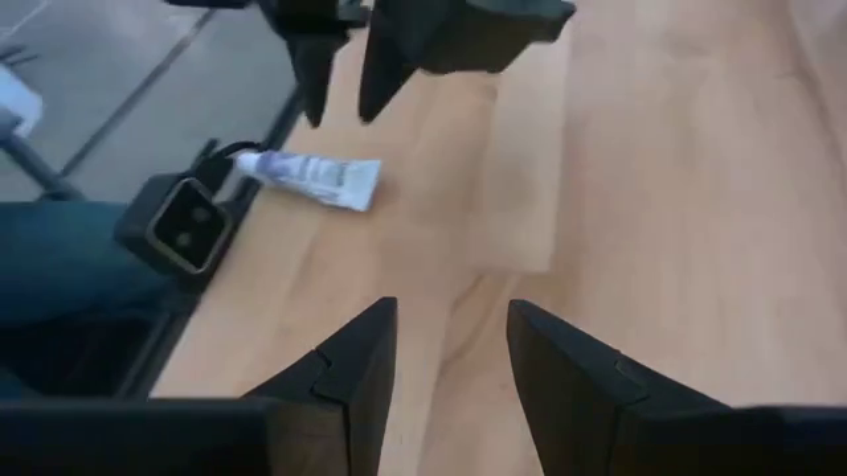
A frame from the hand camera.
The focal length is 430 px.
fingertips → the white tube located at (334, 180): 173 mm
